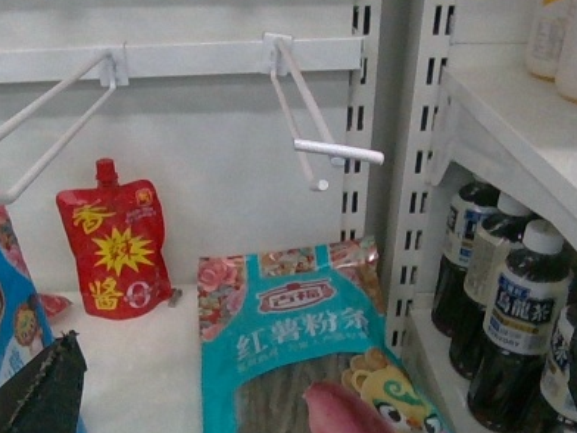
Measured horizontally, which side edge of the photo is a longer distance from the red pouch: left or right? Right
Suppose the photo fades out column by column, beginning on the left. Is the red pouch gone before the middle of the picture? Yes
